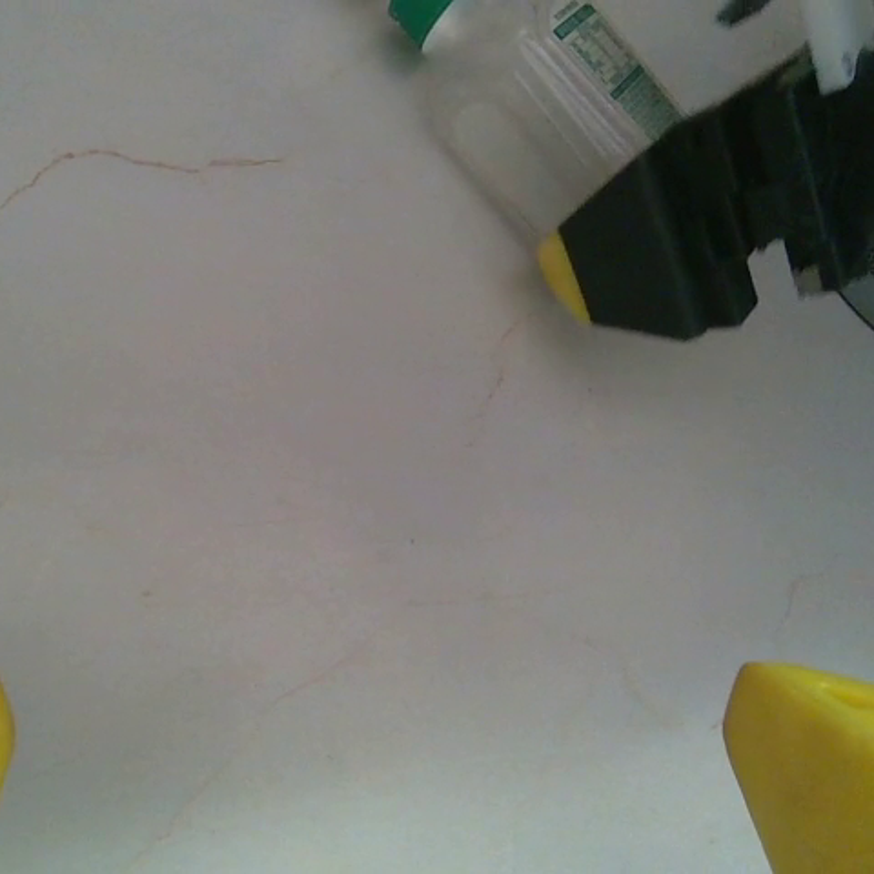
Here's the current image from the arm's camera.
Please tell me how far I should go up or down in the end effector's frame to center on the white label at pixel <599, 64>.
up 8.1 centimetres
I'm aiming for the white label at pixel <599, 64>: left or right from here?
right
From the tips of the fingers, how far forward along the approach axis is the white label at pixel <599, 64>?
approx. 20.3 centimetres
